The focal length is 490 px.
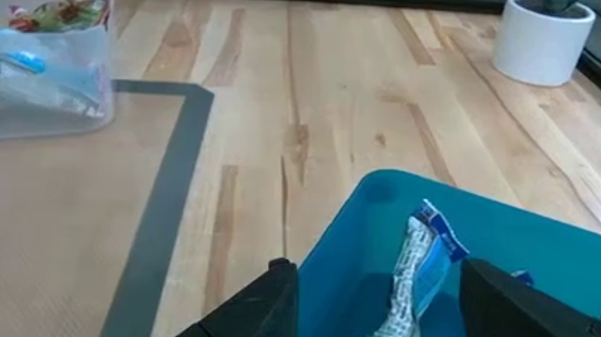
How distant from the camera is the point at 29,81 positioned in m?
0.36

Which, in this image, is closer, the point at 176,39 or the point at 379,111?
the point at 379,111

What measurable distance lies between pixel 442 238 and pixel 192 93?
0.30 m

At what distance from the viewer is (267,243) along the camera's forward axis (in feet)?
1.00

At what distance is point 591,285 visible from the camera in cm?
22.9

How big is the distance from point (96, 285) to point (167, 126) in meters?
0.17

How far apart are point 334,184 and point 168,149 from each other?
132 millimetres

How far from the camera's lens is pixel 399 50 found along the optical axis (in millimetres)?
586

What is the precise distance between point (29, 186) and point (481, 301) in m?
0.33

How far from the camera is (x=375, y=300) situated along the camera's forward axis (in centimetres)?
26.9

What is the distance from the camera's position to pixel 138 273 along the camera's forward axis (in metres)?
0.28

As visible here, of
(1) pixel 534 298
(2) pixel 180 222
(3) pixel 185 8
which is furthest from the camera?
(3) pixel 185 8

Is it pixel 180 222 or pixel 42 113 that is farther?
pixel 42 113

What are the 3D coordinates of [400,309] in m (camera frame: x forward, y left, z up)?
(0.218, -0.047, -0.065)

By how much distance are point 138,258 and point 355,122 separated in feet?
0.74

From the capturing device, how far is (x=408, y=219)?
25.9 centimetres

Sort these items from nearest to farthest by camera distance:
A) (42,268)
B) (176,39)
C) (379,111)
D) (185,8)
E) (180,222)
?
(42,268) → (180,222) → (379,111) → (176,39) → (185,8)

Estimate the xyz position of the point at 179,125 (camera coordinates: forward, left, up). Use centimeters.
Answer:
(41.7, 9.9, 3.5)

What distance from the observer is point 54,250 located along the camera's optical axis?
293 mm

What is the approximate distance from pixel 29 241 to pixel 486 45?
0.55 m

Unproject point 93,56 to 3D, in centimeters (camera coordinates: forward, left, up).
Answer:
(36.7, 14.6, 7.9)

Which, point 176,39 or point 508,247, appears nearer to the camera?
point 508,247

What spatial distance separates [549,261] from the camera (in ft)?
0.77
